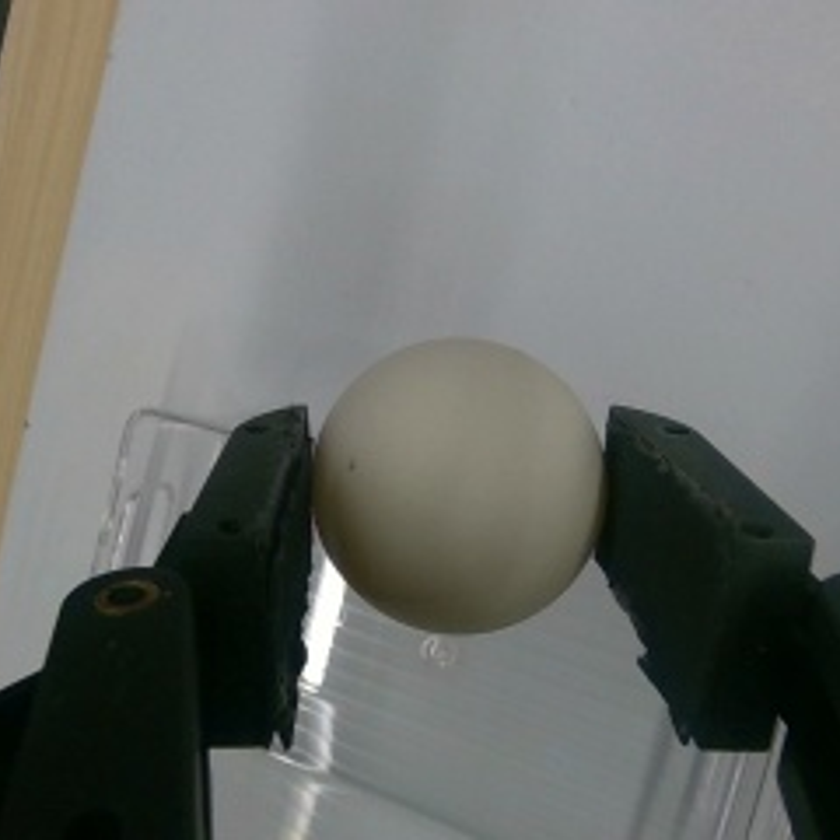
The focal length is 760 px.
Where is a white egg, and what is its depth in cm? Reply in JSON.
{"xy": [460, 449], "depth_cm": 9.3}
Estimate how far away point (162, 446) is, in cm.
37.8
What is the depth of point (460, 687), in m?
0.327
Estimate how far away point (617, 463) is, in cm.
9.8
